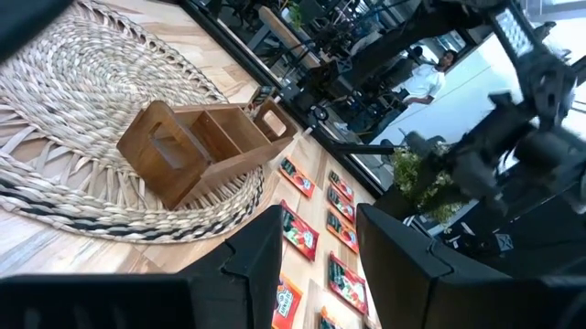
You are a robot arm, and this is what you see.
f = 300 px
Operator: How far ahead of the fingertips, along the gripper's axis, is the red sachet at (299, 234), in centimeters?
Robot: 24.4
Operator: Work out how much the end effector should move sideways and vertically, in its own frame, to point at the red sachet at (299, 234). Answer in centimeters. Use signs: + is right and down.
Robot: (-0.4, 16.3)
